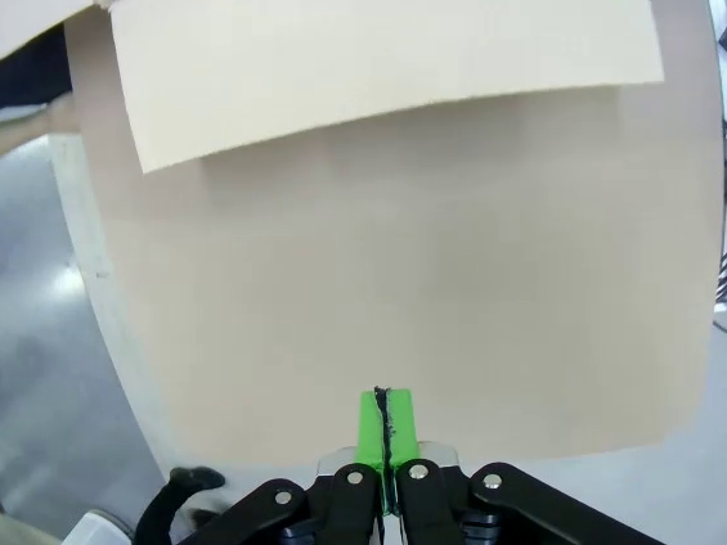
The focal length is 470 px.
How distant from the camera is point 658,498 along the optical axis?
129.6 cm

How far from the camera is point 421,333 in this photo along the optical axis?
0.411 metres

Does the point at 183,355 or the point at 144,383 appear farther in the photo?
the point at 144,383

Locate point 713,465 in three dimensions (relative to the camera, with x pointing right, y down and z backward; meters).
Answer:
(1.239, 0.665, -1.201)

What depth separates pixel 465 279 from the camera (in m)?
0.386

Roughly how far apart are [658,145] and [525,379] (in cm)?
23.9

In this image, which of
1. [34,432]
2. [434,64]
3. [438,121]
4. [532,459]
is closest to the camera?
[434,64]

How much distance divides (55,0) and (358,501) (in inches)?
14.76

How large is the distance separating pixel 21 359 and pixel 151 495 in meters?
0.946

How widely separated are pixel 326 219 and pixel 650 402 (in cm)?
36.3

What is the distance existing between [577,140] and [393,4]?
191mm

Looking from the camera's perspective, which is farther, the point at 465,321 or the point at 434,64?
the point at 465,321

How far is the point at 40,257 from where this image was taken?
5.224 ft

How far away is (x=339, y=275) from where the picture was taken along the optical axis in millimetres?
407

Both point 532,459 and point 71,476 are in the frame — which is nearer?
point 532,459

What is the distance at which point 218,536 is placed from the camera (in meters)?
0.083

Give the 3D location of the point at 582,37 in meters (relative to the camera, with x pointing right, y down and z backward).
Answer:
(0.115, -0.124, -0.205)

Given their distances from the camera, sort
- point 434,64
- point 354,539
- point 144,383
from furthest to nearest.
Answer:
1. point 144,383
2. point 434,64
3. point 354,539

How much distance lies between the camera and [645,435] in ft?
1.325

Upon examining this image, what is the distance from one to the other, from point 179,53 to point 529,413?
1.380ft

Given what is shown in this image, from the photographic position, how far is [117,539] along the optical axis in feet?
6.747

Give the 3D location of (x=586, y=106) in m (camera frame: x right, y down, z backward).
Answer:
(0.173, -0.130, -0.318)

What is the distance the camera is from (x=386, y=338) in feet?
1.376
